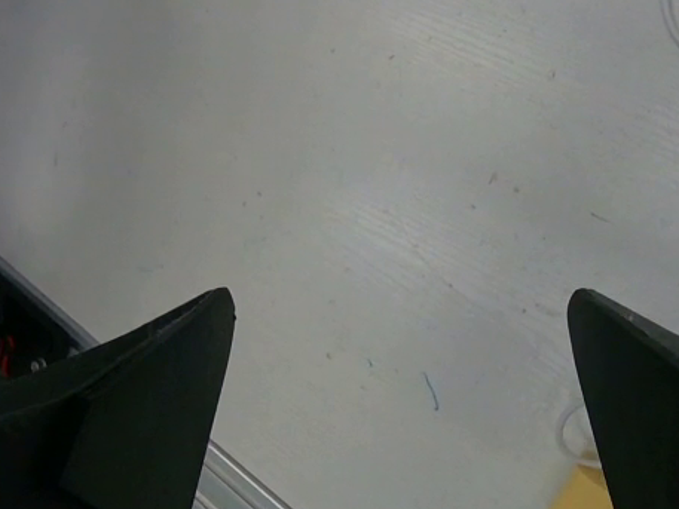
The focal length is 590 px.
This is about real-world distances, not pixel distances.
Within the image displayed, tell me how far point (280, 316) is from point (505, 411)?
0.167 m

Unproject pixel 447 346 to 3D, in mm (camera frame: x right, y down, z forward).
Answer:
(65, 55, 349)

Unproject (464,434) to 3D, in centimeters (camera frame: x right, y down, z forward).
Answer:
(7.5, 10.7, 34.7)

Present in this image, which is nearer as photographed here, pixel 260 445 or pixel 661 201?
pixel 661 201

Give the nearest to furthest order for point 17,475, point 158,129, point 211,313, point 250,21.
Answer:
point 17,475 → point 211,313 → point 250,21 → point 158,129

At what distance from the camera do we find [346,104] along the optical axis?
14.80 inches

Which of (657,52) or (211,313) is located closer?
(211,313)

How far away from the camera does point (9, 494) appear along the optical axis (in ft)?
0.235

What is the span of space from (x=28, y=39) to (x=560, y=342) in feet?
1.726

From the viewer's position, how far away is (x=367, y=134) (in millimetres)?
369

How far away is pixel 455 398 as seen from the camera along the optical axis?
1.142 ft

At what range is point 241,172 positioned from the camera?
0.426 m

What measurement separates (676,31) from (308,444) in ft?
1.105

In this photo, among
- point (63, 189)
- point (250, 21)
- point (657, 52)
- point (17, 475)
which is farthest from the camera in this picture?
point (63, 189)

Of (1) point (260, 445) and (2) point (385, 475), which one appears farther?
(1) point (260, 445)

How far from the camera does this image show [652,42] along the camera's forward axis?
27.7 centimetres

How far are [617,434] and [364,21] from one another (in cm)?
31.5

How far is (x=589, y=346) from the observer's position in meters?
0.129

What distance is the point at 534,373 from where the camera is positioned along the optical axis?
0.322m

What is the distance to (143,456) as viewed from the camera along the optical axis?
104 mm

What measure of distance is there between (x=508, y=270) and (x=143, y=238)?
0.298 metres

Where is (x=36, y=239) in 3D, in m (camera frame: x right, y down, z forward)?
(-0.273, -0.014, 0.560)
